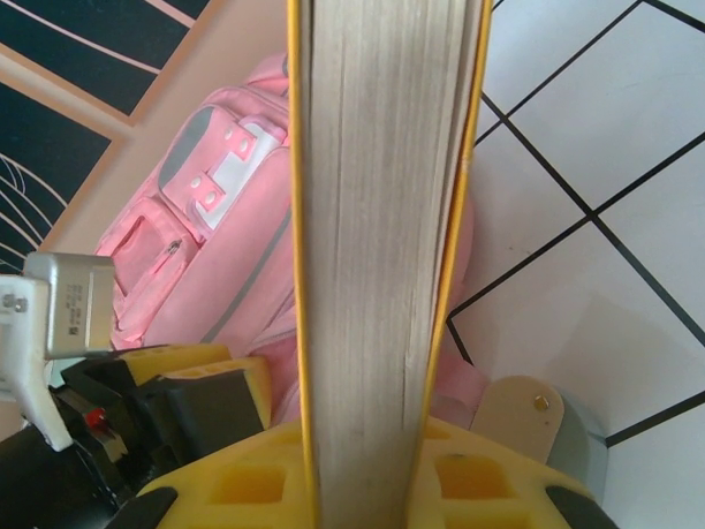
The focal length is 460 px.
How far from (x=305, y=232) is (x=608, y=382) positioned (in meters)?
0.212

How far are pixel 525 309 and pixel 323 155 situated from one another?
0.228m

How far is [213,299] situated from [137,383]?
4.52 inches

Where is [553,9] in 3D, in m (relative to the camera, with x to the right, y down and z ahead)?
(0.138, -0.175, 0.314)

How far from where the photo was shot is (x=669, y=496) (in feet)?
0.598

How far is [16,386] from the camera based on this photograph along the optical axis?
17.0cm

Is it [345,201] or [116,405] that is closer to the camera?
[345,201]

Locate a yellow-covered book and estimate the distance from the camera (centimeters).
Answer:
[383, 219], 5.0 centimeters

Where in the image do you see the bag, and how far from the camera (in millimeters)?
(198, 231), 406 millimeters

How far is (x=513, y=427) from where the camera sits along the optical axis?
7.53 inches

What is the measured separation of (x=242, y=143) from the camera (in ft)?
1.363

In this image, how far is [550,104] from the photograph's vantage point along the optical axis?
288mm

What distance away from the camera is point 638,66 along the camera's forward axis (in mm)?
257

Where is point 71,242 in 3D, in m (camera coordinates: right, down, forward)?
(-0.425, -0.033, 0.679)

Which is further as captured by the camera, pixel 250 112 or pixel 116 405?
pixel 250 112

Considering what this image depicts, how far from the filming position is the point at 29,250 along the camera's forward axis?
67.2 centimetres

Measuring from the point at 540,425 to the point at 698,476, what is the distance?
0.207 feet

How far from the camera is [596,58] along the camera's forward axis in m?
0.278
